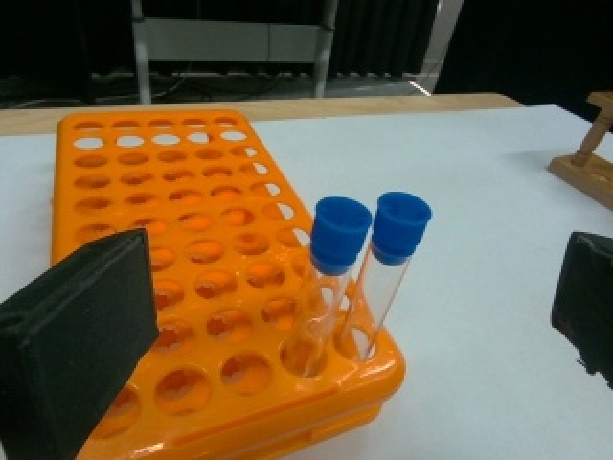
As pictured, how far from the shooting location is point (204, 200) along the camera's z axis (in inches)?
9.01

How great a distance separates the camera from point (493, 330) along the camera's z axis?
24.8cm

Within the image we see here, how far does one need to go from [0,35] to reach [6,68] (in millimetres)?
126

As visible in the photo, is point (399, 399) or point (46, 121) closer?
point (399, 399)

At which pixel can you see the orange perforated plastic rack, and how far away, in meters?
[186,219], 0.215 meters

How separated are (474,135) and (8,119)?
18.97 inches

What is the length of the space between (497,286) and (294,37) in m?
1.69

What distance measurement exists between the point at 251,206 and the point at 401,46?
2.53 metres

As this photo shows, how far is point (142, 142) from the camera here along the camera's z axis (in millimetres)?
289

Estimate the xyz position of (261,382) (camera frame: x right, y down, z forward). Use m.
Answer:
(-0.016, 0.055, 0.151)

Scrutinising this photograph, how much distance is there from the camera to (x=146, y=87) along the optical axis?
1.58 meters

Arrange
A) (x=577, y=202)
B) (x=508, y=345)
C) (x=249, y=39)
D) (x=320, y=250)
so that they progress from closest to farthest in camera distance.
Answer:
(x=320, y=250)
(x=508, y=345)
(x=577, y=202)
(x=249, y=39)

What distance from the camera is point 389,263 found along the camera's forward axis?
13.3 cm

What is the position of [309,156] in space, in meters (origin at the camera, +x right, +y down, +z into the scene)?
(0.003, -0.068, 0.384)

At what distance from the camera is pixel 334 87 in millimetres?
2277

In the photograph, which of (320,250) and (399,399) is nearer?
(320,250)

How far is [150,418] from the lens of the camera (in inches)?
5.22

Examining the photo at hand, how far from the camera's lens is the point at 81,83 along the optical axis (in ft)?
4.82
